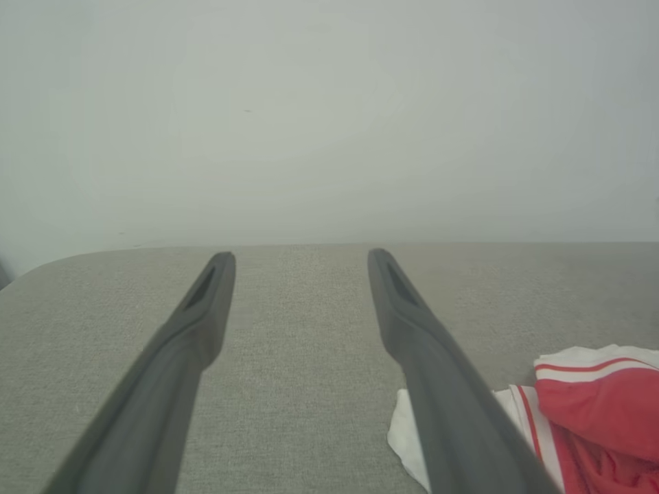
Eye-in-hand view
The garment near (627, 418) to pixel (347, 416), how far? 17.0cm.
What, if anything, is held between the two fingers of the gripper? Nothing; the gripper is open.
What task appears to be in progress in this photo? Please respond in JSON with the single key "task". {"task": "handling a piece of fabric"}
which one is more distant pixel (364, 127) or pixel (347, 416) Pixel (364, 127).
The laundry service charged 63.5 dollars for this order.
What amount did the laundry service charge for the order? The laundry service charged 63.5 dollars.
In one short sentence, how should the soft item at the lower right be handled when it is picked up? It should be pinched gently by a loose fold and lifted slowly.
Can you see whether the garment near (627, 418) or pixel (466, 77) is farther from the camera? Pixel (466, 77).
